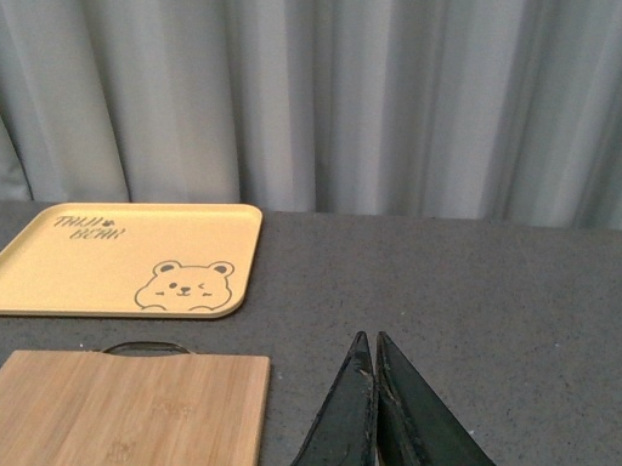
Tell me the distance from the viewpoint to pixel (22, 299). Report lengths in cm. Number only.
53.7
how far pixel (230, 7) from pixel (485, 159)
Report lengths in cm. Number only.
37.9
distance from camera to pixel (52, 453)? Report lengths in cm. Number only.
36.2
